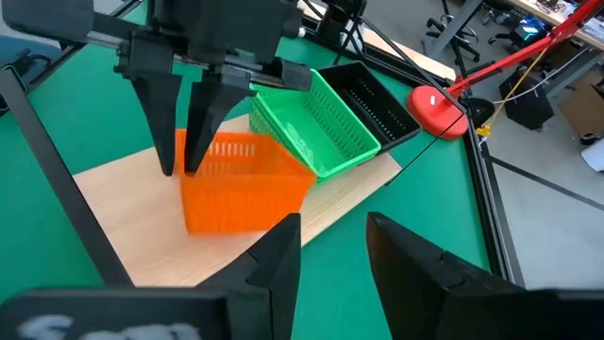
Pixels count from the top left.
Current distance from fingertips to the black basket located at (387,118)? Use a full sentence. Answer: The gap between the jaw tips and the black basket located at (387,118) is about 38.2 cm.
